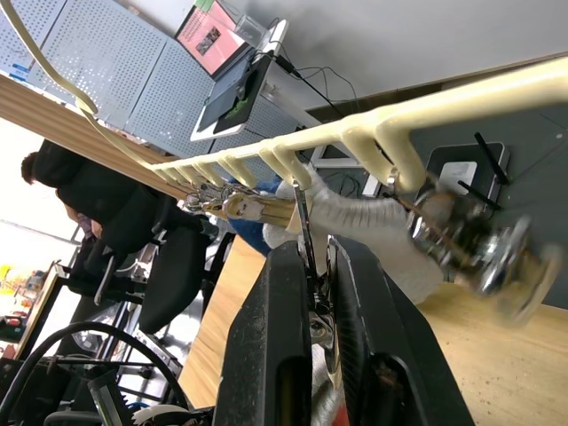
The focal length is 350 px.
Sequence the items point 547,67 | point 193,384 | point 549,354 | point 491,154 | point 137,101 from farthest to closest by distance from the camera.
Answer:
point 137,101 > point 491,154 > point 193,384 > point 549,354 > point 547,67

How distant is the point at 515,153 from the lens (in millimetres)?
1012

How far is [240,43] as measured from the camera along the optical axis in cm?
124.0

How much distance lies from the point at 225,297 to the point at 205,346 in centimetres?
9.5

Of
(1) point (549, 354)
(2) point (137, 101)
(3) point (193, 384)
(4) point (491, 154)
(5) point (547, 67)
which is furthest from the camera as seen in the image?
(2) point (137, 101)

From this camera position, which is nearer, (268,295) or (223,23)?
(268,295)

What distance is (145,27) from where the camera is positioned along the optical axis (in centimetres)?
152.2

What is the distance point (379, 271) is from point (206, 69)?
1515 mm

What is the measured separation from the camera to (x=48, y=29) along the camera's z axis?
1378 millimetres

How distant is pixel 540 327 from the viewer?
26.0 centimetres

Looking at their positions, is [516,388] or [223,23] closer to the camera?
[516,388]

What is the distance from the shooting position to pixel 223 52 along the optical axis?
1.306m

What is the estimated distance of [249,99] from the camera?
1063 mm

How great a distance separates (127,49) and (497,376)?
5.673 ft

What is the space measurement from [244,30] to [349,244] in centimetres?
123.1

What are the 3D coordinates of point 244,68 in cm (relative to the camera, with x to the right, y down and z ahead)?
(-14.1, -50.3, 120.5)

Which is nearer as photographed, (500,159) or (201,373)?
(201,373)

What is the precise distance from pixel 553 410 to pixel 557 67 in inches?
10.79

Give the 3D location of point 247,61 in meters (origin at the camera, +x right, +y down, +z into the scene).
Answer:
(-0.133, -0.533, 1.215)

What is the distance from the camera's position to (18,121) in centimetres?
40.3

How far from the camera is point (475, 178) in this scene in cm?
101.6

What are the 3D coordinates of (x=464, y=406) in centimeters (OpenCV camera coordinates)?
(2.8, 3.1, 5.4)

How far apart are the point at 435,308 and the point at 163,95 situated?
157.9 cm
